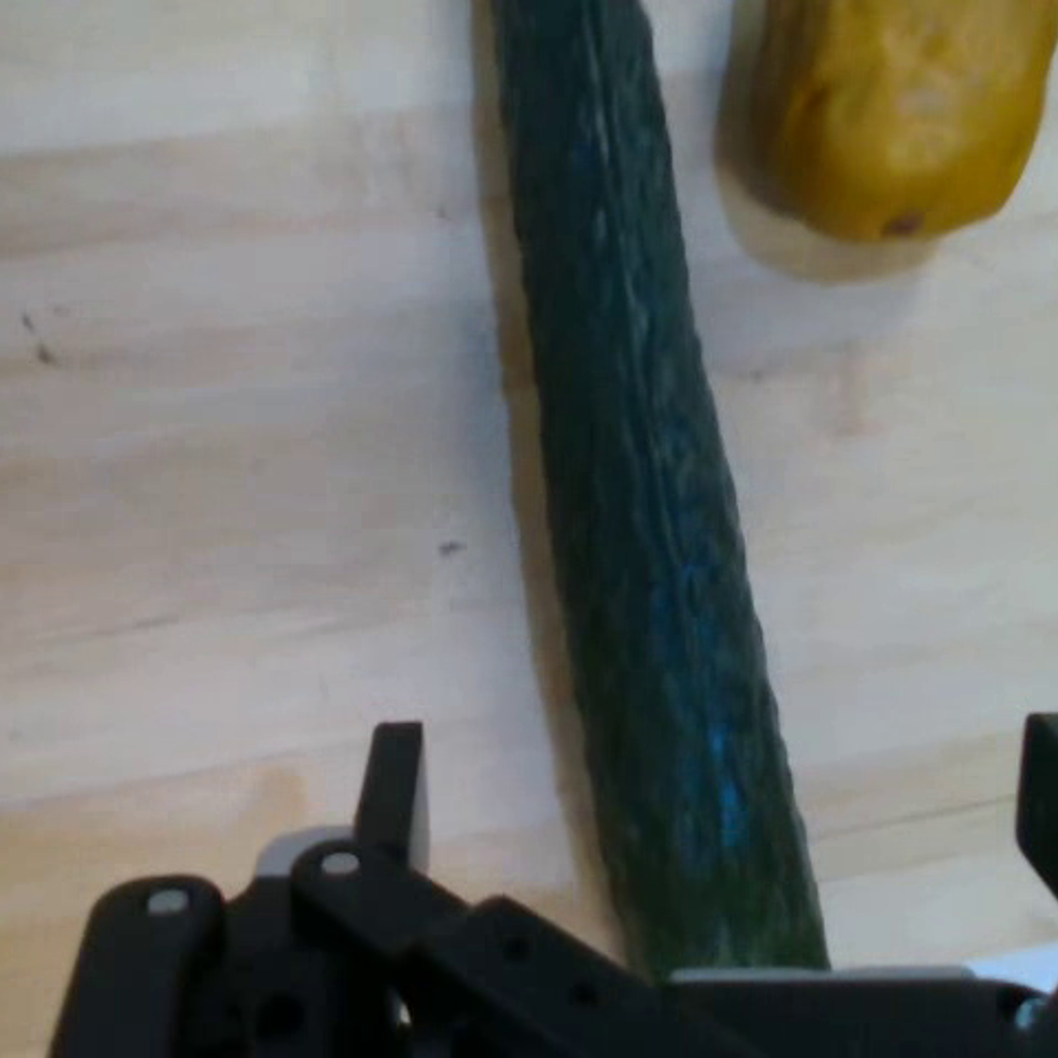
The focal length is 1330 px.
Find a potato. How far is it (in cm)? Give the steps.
Pixel: (898, 113)
Edges: (757, 121), (1041, 121)
Apparent span = 1041 - 757 = 284 px
Physical span ~ 5.8 cm
Depth = focal length * physical span / apparent span = 1330 * 5.8 / 284 = 27.2 cm
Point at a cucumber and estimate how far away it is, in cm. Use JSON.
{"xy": [646, 508], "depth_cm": 25.7}
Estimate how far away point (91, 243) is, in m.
0.300
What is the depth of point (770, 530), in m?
0.300
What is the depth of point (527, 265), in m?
0.287
